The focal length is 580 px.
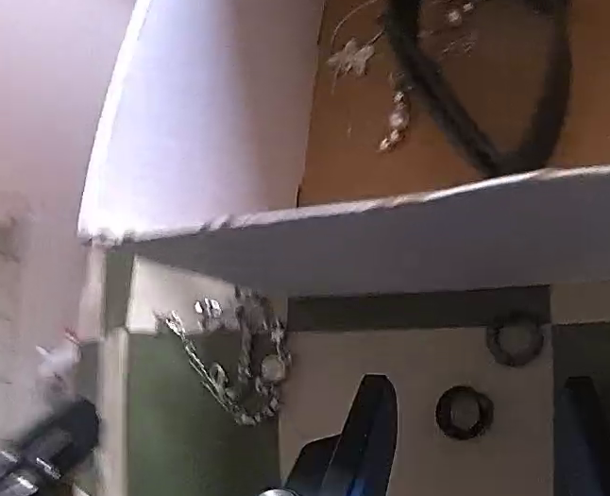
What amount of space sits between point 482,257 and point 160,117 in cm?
7.5

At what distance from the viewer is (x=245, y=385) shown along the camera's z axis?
167mm

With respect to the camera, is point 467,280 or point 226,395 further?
point 226,395

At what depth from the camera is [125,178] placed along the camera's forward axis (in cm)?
11.7

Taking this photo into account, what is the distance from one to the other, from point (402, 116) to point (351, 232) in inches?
2.88

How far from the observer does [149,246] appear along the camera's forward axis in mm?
111

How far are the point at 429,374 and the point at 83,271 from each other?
0.887m

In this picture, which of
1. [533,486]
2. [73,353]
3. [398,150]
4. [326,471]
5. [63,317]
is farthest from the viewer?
[63,317]

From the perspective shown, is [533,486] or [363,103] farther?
[363,103]

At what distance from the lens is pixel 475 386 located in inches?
5.05

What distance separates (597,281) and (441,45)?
81 millimetres

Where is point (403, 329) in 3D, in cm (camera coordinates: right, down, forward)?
(2.4, 2.0, 14.3)

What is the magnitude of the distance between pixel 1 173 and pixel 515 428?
0.877m

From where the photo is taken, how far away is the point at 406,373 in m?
0.139

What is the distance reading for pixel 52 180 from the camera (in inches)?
34.92

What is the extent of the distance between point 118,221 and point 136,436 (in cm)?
10.7

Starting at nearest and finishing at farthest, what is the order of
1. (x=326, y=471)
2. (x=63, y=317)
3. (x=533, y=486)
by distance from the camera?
(x=326, y=471)
(x=533, y=486)
(x=63, y=317)

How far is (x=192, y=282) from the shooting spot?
0.190 metres

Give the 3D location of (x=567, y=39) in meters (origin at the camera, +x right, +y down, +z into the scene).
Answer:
(0.064, -0.054, 0.130)

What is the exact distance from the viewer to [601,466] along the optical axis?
3.13 inches

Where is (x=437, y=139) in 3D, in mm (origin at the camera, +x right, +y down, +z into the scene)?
(34, -29, 149)

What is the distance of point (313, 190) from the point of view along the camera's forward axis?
0.169 metres

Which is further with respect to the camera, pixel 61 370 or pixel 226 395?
pixel 61 370
